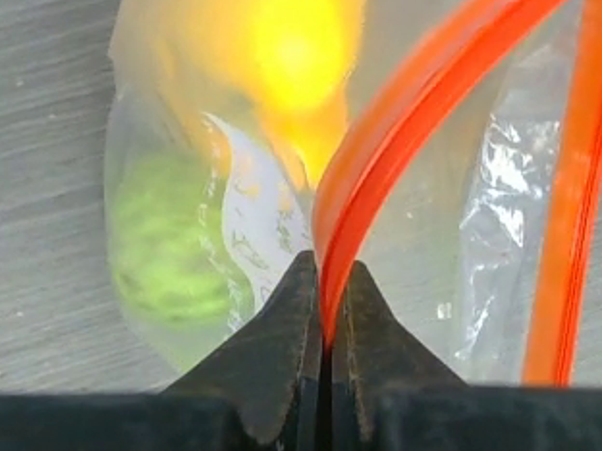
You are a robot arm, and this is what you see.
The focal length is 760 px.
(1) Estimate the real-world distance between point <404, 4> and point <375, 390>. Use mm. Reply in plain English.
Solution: The actual distance between point <404, 4> and point <375, 390> is close to 341 millimetres.
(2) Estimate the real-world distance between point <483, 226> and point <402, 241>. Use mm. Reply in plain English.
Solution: The actual distance between point <483, 226> and point <402, 241> is close to 45 millimetres.
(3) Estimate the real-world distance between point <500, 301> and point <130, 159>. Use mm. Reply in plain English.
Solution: The actual distance between point <500, 301> and point <130, 159> is close to 210 millimetres.
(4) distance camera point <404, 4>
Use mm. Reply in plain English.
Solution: Point <404, 4> is at a depth of 393 millimetres.
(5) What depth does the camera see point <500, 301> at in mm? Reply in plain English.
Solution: The distance from the camera to point <500, 301> is 408 millimetres.
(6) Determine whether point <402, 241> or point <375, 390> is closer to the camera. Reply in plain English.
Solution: Of point <402, 241> and point <375, 390>, the shallower in depth is point <375, 390>.
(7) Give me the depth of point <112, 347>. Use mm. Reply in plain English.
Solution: Point <112, 347> is at a depth of 406 millimetres.
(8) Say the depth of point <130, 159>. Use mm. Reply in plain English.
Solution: As far as I can tell, point <130, 159> is 391 millimetres from the camera.
